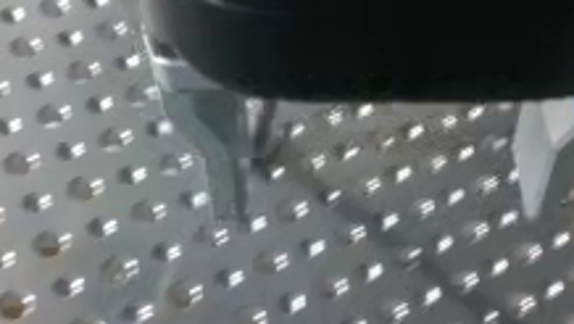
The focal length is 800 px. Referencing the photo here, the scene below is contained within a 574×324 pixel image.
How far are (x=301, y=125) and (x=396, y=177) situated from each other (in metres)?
0.04

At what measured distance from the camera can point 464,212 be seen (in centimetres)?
27.1

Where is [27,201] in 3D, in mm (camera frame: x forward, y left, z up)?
(237, 75, -11)

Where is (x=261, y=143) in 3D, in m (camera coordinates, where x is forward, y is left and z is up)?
(0.264, 0.008, 0.006)

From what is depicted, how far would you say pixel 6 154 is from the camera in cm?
24.4

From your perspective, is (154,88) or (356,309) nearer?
(356,309)

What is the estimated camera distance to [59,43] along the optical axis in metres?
0.27

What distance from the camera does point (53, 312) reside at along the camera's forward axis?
8.71 inches

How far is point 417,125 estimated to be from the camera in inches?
11.27

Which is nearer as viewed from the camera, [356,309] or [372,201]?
[356,309]

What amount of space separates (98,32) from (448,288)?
0.477 feet

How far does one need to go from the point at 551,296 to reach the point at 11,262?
168mm

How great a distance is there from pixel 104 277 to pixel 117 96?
0.211 ft

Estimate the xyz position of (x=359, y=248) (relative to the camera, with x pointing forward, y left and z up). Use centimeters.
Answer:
(25.3, -2.3, -2.8)

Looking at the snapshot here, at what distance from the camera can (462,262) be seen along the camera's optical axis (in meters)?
0.26

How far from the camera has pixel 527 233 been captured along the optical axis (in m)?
0.27

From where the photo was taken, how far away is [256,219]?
249mm

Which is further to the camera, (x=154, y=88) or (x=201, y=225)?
(x=154, y=88)

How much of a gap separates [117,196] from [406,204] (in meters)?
0.09

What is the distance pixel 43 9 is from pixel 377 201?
131 millimetres

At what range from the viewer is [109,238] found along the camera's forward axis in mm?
236
